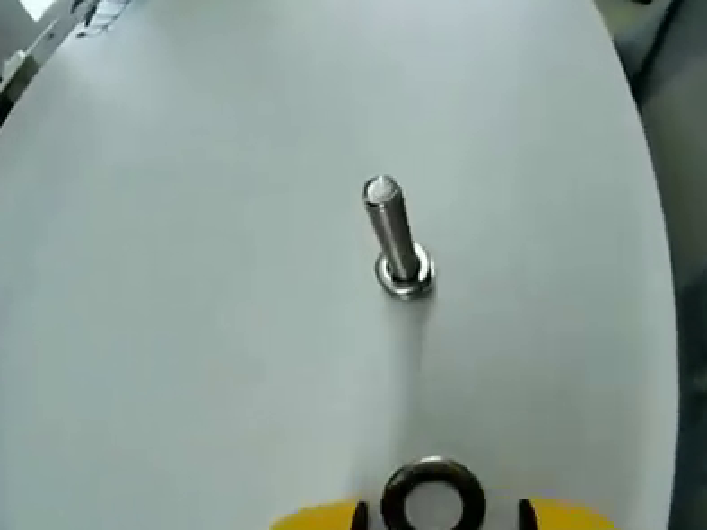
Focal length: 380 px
Q1. i need the depth for the spot at (621,259)
A: 0.045 m B: 0.077 m C: 0.130 m D: 0.027 m
A1. C

Q2. How far away does the spot at (526,36) sit from the point where this was shot?
A: 0.095 m B: 0.197 m
A2. B

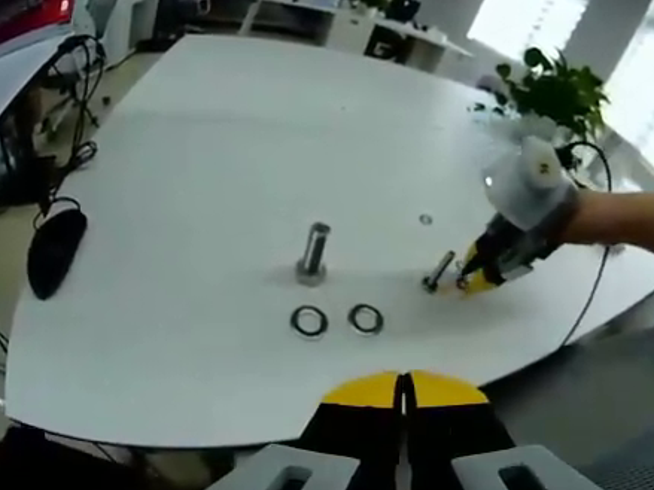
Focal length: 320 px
Q3. i need the depth for the spot at (374,23)
A: 0.679 m B: 2.490 m C: 4.769 m D: 1.300 m
A3. B

Q4. How far away does the spot at (286,331) sit from the point where this was shot?
A: 0.612 m B: 0.287 m C: 1.309 m
A4. B

